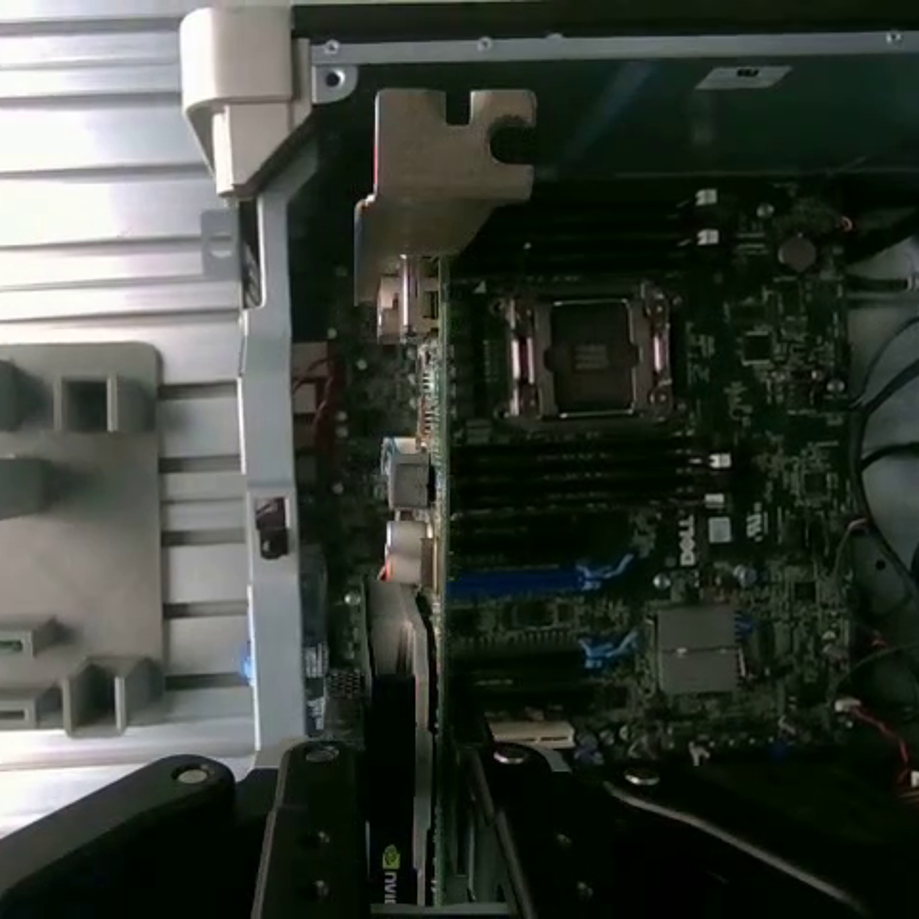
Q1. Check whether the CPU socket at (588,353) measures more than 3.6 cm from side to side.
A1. yes

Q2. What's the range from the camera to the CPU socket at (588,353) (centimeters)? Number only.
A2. 39.4

